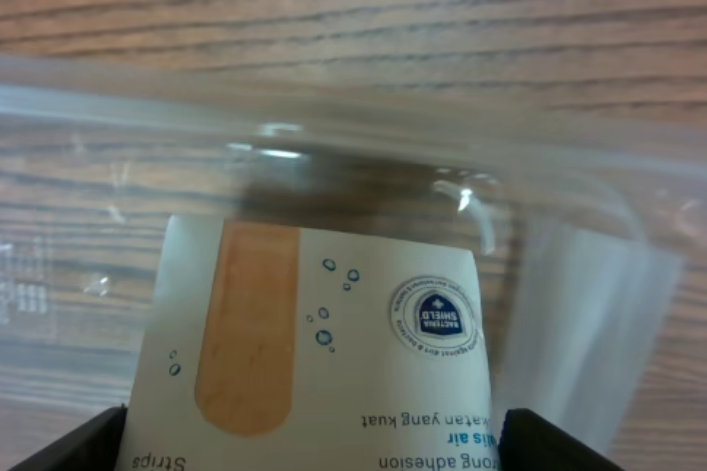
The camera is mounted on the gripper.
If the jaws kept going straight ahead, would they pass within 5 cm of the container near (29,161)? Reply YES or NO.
NO
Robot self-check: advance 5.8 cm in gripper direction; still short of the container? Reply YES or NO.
YES
